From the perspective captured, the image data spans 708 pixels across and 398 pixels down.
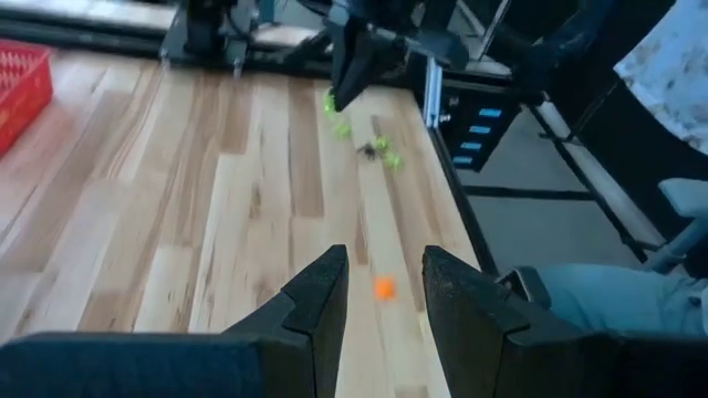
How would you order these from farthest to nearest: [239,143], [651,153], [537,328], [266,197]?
[651,153] → [239,143] → [266,197] → [537,328]

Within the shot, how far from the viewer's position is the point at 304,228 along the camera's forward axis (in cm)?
41.6

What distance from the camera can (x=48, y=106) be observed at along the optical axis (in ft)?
1.49

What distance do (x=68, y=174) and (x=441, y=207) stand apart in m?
0.45

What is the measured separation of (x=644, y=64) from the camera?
1907 mm

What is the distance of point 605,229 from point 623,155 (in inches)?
20.85

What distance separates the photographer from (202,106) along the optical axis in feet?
1.70

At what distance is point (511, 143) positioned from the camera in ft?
7.10

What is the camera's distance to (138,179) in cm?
41.1

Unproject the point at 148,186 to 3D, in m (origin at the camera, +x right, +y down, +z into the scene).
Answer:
(-0.238, -0.018, 0.408)

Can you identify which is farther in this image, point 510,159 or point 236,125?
point 510,159

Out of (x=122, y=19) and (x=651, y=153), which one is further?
(x=651, y=153)

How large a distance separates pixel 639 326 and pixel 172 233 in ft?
2.72

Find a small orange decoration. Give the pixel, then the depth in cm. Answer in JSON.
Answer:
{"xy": [385, 289], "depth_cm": 38.6}

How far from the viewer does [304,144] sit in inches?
20.04

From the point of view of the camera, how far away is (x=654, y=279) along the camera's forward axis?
2.485 ft

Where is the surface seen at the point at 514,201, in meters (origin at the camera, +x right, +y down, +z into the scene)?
(0.805, -0.001, 1.812)

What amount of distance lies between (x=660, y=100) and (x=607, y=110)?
27.8 centimetres
